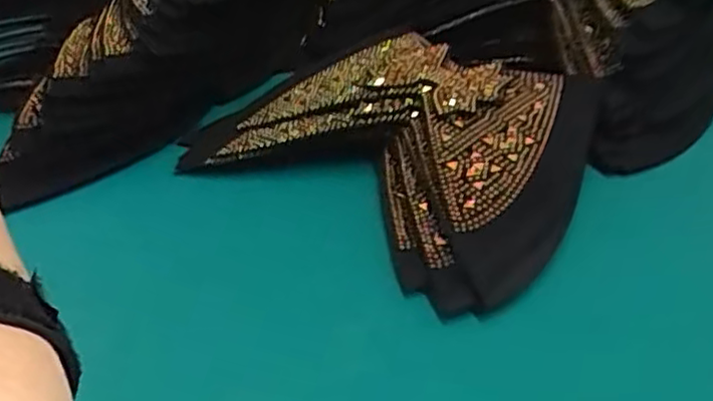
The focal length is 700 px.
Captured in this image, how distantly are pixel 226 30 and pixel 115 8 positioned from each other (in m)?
0.088

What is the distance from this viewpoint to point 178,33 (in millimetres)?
403

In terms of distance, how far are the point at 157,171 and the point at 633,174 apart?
0.897 ft

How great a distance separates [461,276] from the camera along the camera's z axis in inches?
12.11

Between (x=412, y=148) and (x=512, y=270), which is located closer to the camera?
(x=512, y=270)

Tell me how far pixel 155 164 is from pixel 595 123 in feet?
0.837

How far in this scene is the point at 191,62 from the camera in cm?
40.8

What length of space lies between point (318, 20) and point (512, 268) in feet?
1.165

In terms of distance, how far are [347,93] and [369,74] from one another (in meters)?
0.019

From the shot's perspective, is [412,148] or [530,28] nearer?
[412,148]

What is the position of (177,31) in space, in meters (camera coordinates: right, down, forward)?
(-0.103, -0.097, 0.404)

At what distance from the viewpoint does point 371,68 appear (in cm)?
43.3

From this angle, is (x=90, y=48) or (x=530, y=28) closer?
(x=90, y=48)

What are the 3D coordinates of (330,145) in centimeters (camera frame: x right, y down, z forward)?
(-1.5, -3.1, 40.1)

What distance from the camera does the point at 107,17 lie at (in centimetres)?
44.5

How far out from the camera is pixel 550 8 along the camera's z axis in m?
0.495

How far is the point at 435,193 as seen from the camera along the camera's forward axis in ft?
1.132

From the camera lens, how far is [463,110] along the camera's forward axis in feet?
1.239

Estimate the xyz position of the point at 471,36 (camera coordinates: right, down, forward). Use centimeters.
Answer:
(8.4, -12.0, 51.3)

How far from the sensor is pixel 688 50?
1.321ft

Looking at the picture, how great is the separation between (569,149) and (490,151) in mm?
47

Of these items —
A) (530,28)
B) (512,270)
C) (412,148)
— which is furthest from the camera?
(530,28)

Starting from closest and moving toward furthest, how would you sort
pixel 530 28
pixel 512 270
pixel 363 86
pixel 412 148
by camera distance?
pixel 512 270
pixel 412 148
pixel 363 86
pixel 530 28
